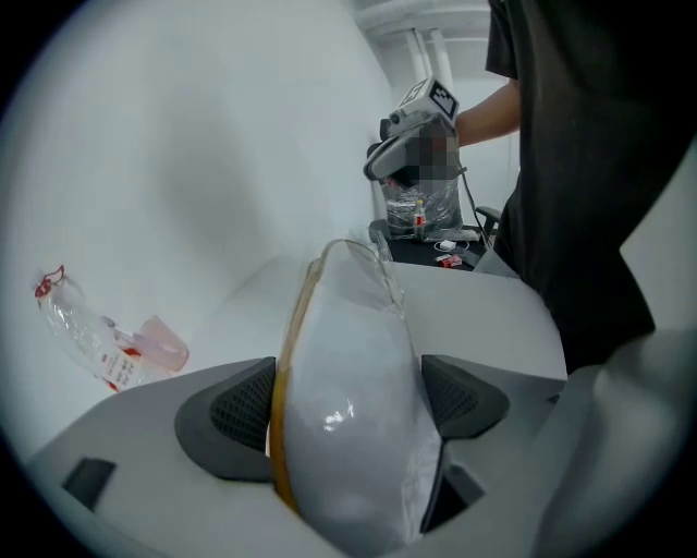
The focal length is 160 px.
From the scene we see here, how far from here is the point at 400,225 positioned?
34.92 inches

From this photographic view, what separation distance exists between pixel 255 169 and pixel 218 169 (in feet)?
0.316

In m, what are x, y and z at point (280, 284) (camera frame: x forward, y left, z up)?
(0.334, 0.148, -0.014)

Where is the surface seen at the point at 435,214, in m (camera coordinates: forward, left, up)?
(0.831, -0.478, 0.362)

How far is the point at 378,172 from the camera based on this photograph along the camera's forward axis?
18.9cm

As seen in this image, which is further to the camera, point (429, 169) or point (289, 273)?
point (289, 273)

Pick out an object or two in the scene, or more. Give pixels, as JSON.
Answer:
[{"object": "plastic bag", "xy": [376, 274]}]

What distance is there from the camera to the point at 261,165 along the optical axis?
34.8 cm

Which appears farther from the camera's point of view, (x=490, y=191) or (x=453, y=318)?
(x=490, y=191)

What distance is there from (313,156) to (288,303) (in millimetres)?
510

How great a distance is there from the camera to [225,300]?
0.338m

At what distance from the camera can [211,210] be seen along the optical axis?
278 mm

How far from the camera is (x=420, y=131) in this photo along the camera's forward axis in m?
0.163

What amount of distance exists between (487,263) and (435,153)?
203mm

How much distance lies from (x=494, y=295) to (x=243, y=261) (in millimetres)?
512

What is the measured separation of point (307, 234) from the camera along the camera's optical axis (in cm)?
54.4

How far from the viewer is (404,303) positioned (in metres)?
0.226

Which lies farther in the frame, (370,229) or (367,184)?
(367,184)
